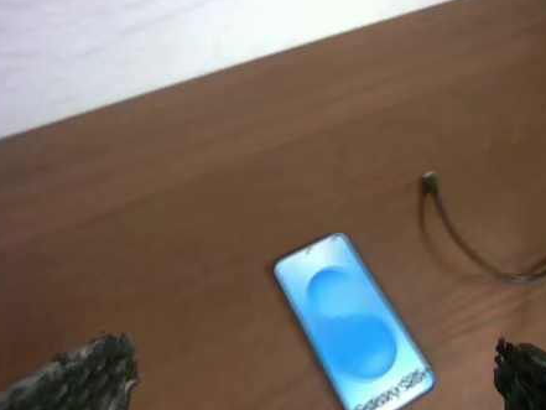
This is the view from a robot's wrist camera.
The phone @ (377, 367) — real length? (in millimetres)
156
